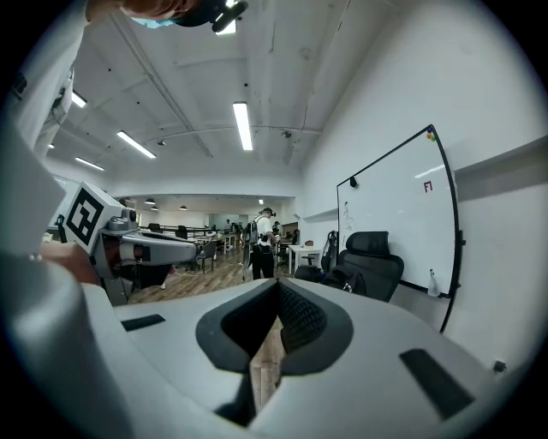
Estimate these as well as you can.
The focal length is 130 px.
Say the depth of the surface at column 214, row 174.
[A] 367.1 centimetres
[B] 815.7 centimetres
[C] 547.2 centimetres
A
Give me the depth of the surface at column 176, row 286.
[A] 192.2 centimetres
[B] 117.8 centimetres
A
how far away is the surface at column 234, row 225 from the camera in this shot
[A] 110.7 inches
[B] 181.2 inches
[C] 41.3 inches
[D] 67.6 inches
B
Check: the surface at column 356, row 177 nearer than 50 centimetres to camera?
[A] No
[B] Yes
A
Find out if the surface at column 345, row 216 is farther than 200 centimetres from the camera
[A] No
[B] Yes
A
